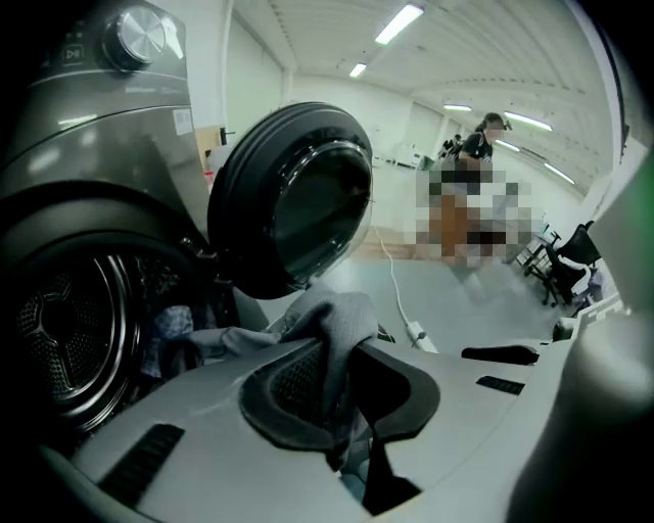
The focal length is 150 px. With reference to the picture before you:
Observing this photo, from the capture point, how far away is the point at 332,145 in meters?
0.222

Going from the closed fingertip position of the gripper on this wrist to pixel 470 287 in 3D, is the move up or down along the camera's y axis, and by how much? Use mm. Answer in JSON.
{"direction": "down", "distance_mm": 139}

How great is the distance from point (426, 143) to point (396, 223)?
507.7 centimetres

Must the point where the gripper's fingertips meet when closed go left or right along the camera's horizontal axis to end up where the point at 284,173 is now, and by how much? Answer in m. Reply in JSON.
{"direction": "left", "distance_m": 0.071}

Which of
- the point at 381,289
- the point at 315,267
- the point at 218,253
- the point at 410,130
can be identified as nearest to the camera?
the point at 218,253

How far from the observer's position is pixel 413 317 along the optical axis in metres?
0.684

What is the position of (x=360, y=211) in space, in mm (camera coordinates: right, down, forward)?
(88, -143, 441)

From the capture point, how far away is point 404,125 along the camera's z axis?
3861 millimetres

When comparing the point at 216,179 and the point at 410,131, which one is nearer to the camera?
the point at 216,179

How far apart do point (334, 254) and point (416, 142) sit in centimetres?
631.8

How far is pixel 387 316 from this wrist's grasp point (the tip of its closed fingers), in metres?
0.664

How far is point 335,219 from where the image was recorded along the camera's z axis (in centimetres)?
36.3

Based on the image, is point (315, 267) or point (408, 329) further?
point (408, 329)

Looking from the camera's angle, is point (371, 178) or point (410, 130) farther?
point (410, 130)

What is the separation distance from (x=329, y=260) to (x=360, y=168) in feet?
0.794

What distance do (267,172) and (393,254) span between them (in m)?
1.100

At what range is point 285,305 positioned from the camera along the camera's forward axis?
60.9 centimetres

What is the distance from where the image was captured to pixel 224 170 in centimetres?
15.6

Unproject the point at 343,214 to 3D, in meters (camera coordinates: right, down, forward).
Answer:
(0.034, -0.116, 0.378)

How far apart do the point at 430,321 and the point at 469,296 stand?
17.06 inches

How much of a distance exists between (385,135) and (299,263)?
19.636 feet

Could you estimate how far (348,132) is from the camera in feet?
0.787

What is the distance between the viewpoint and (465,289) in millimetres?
842

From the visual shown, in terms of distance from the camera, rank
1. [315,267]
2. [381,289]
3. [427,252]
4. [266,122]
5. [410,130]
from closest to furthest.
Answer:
[266,122] → [315,267] → [381,289] → [427,252] → [410,130]

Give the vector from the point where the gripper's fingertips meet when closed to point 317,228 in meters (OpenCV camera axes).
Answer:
(-0.035, -0.120, 0.208)

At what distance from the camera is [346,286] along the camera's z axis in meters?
0.780

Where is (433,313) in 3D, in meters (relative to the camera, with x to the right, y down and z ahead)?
(0.543, 0.279, 0.704)
